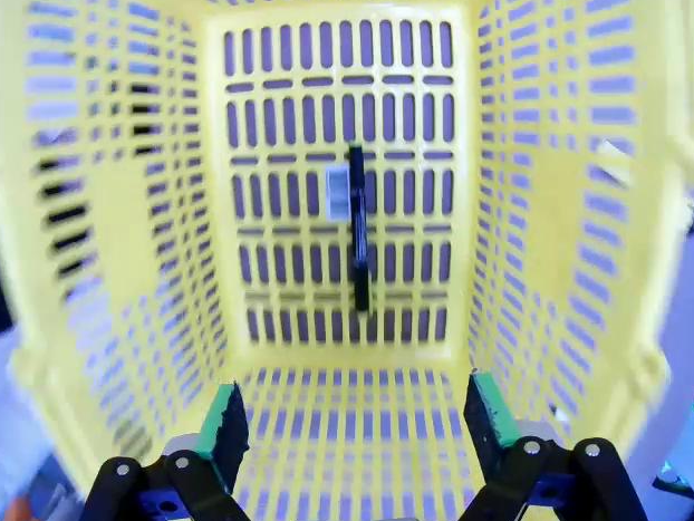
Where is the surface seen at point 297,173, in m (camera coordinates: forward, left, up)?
(0.281, 0.035, 0.062)

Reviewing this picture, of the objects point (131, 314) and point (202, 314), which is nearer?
point (131, 314)

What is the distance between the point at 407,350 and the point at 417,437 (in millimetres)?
88

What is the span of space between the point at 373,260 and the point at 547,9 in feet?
0.678

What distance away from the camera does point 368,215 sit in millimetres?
288

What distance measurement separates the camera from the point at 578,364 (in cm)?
15.7

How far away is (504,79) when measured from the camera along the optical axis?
20.8 cm

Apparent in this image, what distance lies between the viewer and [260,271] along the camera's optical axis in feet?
1.004

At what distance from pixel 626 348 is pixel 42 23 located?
0.879 ft

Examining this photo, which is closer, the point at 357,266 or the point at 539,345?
the point at 539,345

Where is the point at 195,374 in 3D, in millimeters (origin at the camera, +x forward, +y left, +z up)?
(261, 105, -79)

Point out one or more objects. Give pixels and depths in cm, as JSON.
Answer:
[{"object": "thin black pen", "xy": [357, 232], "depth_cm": 28.0}]

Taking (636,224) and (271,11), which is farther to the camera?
(271,11)

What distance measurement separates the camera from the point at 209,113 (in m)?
0.264

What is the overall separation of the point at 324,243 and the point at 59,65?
0.697ft

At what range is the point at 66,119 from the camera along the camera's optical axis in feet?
0.456

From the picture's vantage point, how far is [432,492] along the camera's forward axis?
0.679 ft

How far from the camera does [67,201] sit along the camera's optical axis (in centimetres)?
14.7
